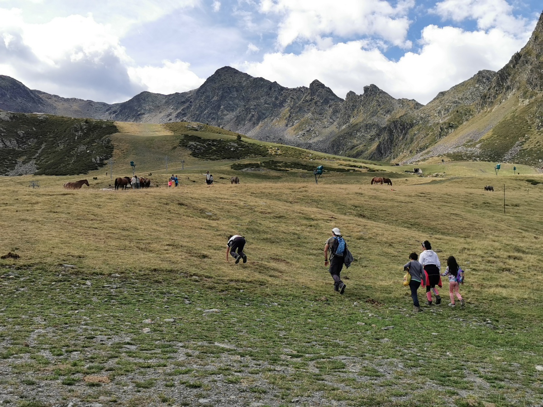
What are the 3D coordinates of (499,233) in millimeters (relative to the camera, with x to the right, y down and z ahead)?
(25126, 3269, 39594)

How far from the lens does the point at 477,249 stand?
3169cm

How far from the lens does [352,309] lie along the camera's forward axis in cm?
1678

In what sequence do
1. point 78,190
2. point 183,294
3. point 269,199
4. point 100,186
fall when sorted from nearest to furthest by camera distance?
1. point 183,294
2. point 78,190
3. point 269,199
4. point 100,186

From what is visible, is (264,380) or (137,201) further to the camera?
(137,201)

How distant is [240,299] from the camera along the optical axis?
55.8 ft

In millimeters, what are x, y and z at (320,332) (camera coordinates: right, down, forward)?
(1748, 4583, 12781)

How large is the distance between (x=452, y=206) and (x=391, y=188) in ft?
53.6

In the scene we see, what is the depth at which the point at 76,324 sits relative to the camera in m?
11.5

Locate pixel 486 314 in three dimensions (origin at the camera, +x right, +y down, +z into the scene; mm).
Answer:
(10316, 5359, 17250)

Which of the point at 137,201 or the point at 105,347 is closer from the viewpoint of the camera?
the point at 105,347

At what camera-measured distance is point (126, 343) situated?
1009cm

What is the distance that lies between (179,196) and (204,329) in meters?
29.4

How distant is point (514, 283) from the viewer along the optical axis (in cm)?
2353

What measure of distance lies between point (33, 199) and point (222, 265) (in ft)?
71.4

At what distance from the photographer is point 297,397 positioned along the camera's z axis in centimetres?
723

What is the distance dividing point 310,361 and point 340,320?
538 cm

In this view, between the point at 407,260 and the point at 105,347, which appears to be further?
the point at 407,260

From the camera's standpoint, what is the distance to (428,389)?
793 cm

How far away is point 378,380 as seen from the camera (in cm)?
839

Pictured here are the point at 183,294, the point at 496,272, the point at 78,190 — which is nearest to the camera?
the point at 183,294

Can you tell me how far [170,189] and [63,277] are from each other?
108 feet

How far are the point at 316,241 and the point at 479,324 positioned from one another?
16.5 m
